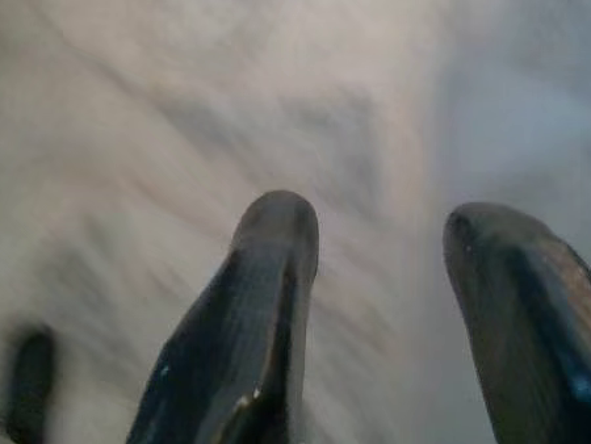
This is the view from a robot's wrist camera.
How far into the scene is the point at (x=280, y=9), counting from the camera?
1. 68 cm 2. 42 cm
1
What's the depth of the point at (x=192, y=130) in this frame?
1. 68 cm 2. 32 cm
1
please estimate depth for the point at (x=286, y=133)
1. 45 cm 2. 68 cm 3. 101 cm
2
